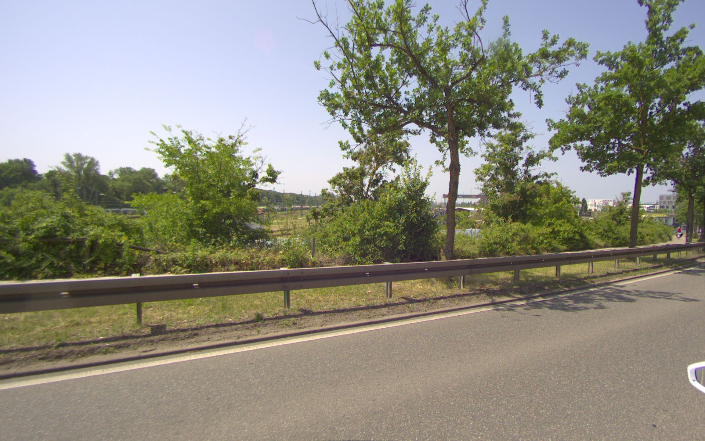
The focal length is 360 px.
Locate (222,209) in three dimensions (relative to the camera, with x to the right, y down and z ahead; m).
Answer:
(-3.96, -0.39, 10.76)

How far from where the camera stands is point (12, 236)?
6792mm

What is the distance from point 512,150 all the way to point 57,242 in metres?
18.9

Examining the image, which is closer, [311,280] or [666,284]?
[311,280]

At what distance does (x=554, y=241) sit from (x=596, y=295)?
1056cm

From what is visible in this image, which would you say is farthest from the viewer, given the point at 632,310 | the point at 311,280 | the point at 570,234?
the point at 570,234

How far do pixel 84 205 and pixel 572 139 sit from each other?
688 inches

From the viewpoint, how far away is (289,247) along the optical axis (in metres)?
10.8

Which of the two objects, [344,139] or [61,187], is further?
[344,139]

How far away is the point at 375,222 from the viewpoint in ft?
37.5

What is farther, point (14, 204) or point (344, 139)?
point (344, 139)

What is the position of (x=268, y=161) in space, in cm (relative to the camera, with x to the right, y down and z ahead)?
(-325, -221, 1360)

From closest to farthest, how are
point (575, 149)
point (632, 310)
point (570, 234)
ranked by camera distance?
1. point (632, 310)
2. point (575, 149)
3. point (570, 234)

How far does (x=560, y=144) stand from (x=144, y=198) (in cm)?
1602

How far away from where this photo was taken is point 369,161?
19176 millimetres

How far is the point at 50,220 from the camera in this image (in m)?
7.20

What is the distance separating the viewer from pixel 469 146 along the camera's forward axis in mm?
10428

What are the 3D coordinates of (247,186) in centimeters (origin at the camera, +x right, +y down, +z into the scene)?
(-372, -120, 1251)

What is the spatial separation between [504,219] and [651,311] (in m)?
13.8

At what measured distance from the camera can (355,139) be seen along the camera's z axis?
10.0 metres

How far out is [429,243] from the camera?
13.0 m

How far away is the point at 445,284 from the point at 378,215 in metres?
4.25

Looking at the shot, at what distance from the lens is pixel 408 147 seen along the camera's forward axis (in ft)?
61.2
